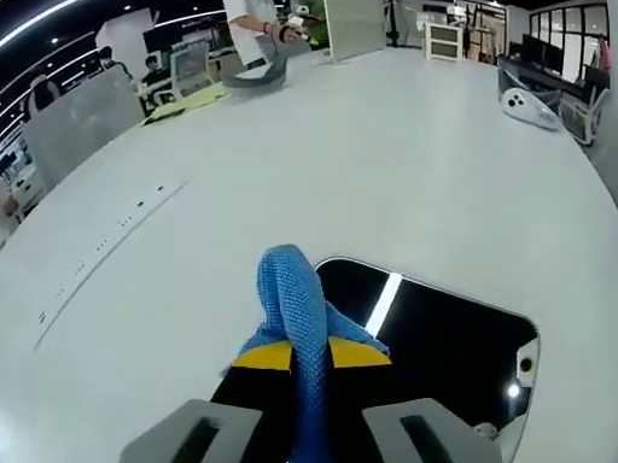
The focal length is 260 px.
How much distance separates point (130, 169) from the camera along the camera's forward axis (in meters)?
0.36

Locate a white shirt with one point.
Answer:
(248, 7)

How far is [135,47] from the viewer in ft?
7.77

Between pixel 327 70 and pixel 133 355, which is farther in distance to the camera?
pixel 327 70

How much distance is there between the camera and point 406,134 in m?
0.30

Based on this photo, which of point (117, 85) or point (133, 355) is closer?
point (133, 355)

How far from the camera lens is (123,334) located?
14.5cm

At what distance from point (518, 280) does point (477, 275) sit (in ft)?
0.12

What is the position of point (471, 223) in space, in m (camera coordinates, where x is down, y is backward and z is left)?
(-0.006, -0.180, -0.134)

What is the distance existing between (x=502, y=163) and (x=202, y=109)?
64.8cm

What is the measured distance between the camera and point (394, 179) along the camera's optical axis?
0.764 feet

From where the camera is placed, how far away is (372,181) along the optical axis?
23.4 centimetres

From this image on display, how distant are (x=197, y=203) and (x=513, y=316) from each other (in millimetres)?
292

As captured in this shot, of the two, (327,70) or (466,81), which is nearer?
(466,81)

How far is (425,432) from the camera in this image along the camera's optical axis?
0.153ft

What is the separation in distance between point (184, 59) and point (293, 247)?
2495 millimetres

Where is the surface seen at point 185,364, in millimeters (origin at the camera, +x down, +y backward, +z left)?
(84, -130, 77)

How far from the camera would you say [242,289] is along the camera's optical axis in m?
0.17
